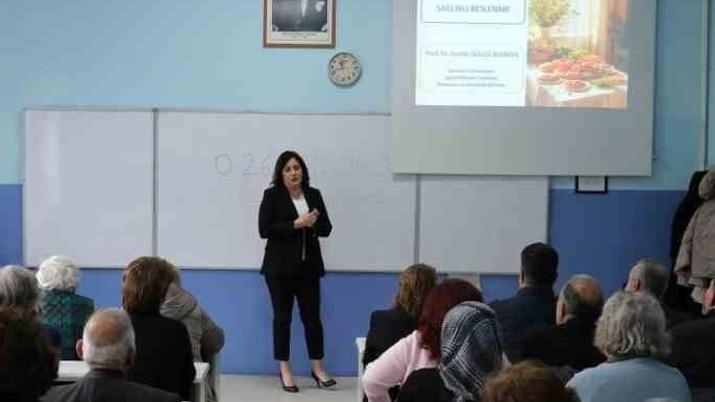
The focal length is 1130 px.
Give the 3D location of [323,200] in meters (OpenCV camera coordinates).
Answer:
(-0.24, 0.00, 7.94)

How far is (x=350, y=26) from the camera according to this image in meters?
8.21

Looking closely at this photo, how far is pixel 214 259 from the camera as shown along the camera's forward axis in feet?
26.8

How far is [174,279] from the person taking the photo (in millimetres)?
4710

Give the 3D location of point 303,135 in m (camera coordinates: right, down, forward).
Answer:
(-0.39, -0.47, 8.16)

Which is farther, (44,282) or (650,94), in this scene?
(650,94)

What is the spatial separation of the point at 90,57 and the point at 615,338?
18.5 feet

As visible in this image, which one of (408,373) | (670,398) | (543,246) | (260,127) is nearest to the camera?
(670,398)

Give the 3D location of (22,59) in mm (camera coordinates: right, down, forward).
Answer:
(-2432, -1021, 8154)

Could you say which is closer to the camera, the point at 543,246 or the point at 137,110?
the point at 543,246

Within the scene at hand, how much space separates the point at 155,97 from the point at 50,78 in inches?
30.5

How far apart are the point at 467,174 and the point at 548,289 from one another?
303 centimetres

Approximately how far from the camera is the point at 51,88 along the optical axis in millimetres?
8167

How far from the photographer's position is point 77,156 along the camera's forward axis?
8131mm

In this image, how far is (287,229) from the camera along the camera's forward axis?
24.1ft

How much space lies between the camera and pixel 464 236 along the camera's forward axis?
8.23m

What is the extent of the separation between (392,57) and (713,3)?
2.33 meters

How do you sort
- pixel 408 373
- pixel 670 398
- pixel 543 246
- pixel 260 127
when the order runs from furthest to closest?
pixel 260 127, pixel 543 246, pixel 408 373, pixel 670 398

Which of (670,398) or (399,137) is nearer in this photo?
(670,398)

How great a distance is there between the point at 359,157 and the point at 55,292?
3.56m

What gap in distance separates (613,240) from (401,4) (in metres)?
2.31

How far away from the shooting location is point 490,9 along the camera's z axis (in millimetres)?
8201

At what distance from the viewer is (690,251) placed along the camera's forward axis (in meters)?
7.71
